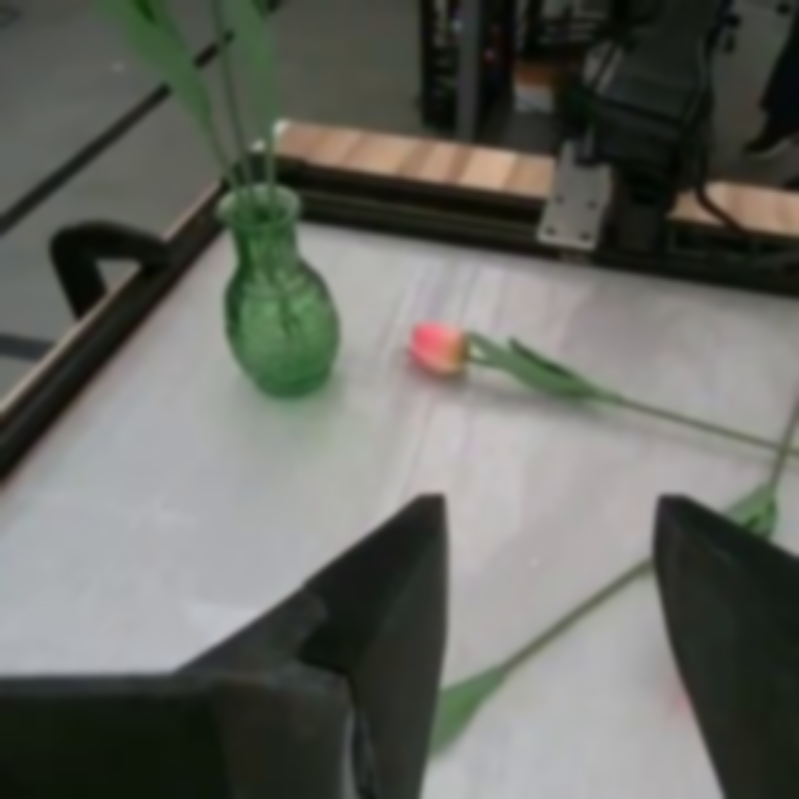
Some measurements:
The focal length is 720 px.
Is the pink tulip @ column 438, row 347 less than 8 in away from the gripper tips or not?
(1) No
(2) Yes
(1)
